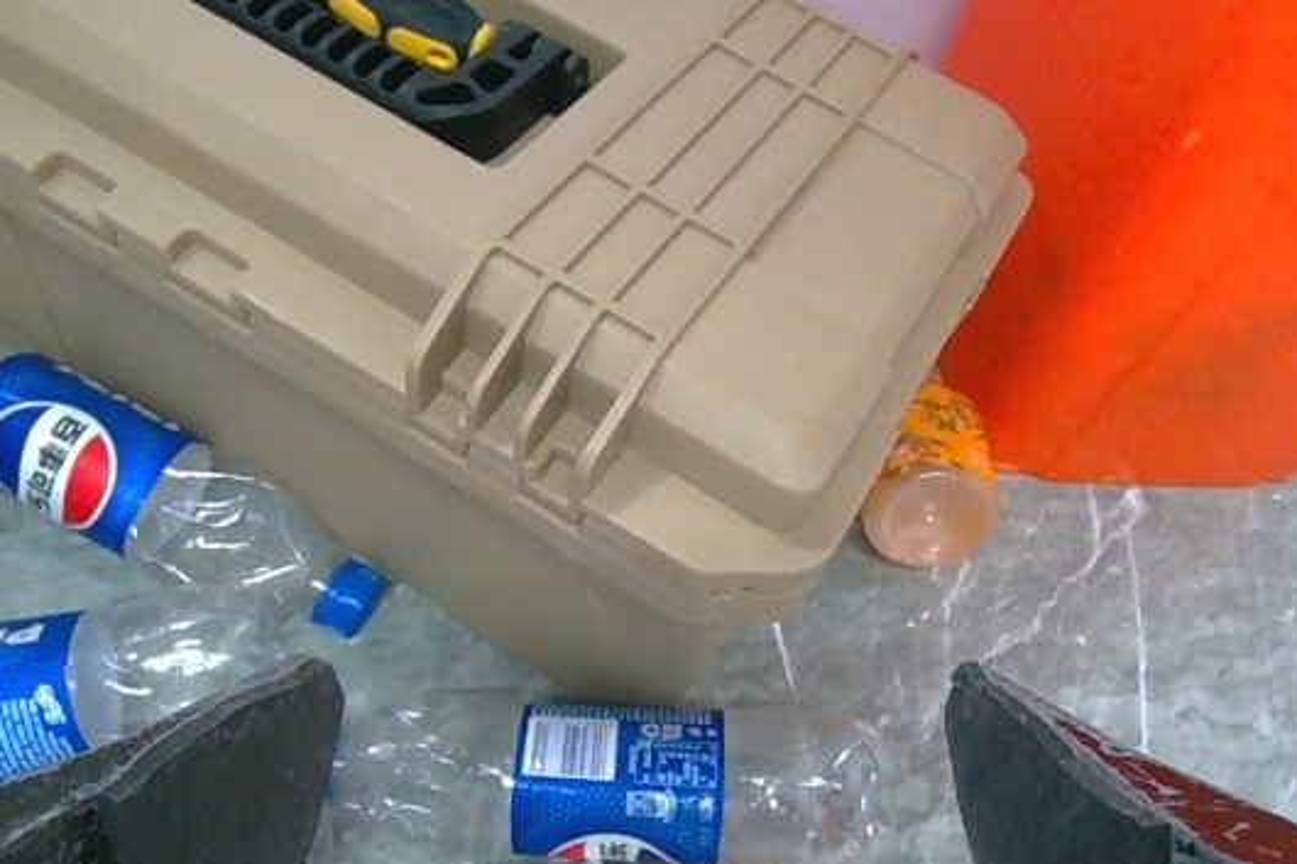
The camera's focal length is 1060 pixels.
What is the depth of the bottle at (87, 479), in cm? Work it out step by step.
Real span ≈ 5.3 cm
Endpoints: (64, 523), (129, 402)
Span in the image = √((129 - 64)² + (523 - 402)²) = 137 px
Distance = focal length · real span / span in the image = 1060 · 5.3 / 137 = 41.0 cm
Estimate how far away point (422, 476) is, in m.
0.360
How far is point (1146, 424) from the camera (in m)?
0.550
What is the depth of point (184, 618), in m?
0.398
